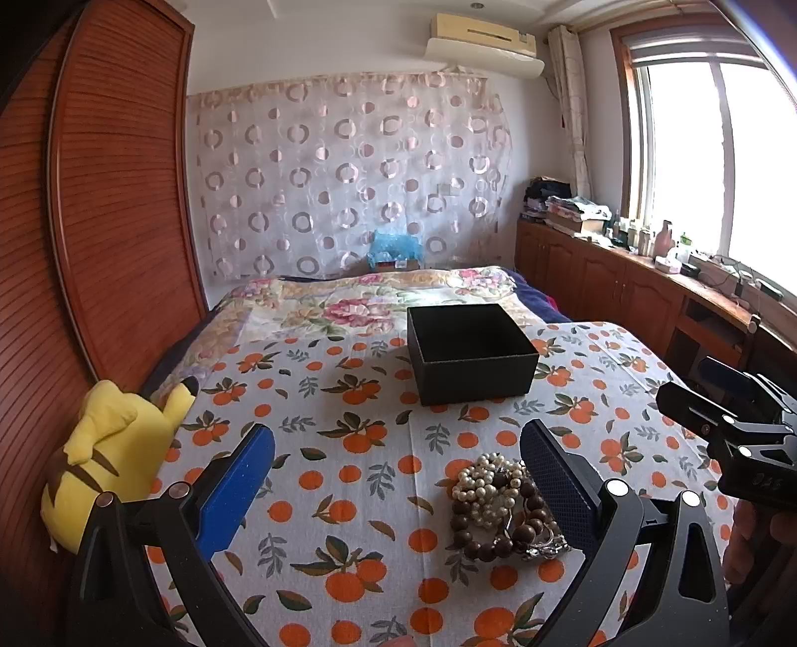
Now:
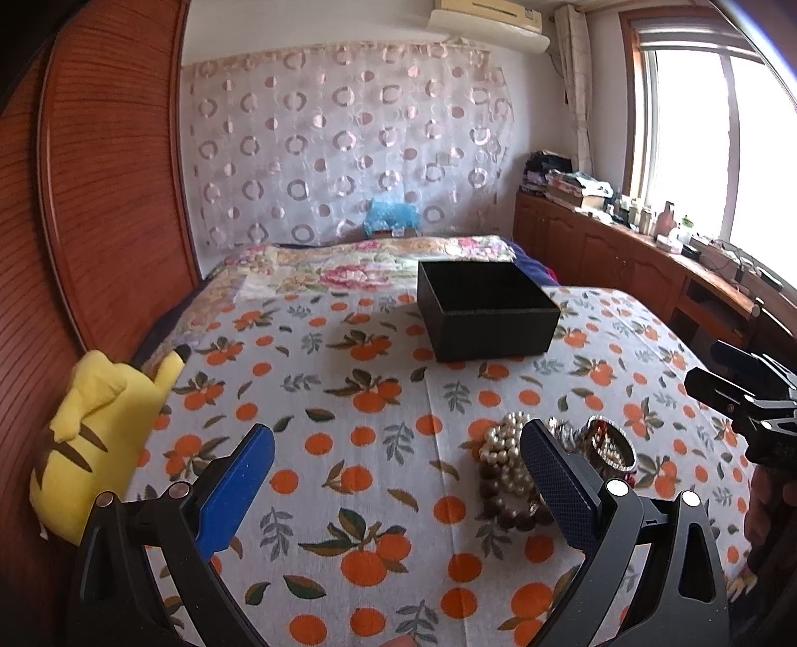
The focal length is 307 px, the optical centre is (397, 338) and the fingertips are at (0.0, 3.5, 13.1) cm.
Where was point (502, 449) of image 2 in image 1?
[472, 488]
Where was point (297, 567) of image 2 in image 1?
[288, 583]
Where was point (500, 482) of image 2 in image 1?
[469, 517]
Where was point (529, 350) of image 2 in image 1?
[510, 392]
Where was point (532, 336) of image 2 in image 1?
[511, 380]
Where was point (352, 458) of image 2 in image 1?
[339, 492]
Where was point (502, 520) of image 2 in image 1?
[468, 551]
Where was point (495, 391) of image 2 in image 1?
[474, 432]
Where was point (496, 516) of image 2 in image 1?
[463, 548]
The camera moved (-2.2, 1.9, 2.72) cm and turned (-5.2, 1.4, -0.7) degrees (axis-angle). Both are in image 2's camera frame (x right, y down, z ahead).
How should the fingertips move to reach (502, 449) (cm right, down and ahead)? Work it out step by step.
Match in image 1: (472, 488)
Lens distortion: significant, but it mostly cancels in the depth
Without the rotation = (472, 488) rotated by (5.2, -1.4, 0.7) degrees = (460, 455)
Shift in x = 460 − 502 = -42 px
Pixels from centre = 460 − 397 = 63 px
Depth = (focal length × move right − pixels from centre × move ahead) ÷ shift = (307 × (-2.2) − 63 × 2.72) ÷ (-42) = (-675.4 − 171.36) ÷ (-42) = -846.76 ÷ (-42) = 20.2 cm
Right of the camera ≈ 7.5 cm
Down from the camera ≈ 7.9 cm
From the fingertips = (right, down, depth) − fingertips = (7.5, 7.9, 20.2) − (0.0, 3.5, 13.1) = (7.5, 4.4, 7.1) cm
Between the fingers? no
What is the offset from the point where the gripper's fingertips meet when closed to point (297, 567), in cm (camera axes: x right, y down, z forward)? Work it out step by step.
Match in image 1: (288, 583)
Lens distortion: too large to triangulate
Estimated depth ≈ 14.0 cm
Right of the camera ≈ -6.1 cm
Down from the camera ≈ 13.8 cm
From the fingertips = (right, down, depth) − fingertips = (-6.1, 13.8, 14.0) − (0.0, 3.5, 13.1) = (-6.1, 10.3, 0.9) cm
Between the fingers? no
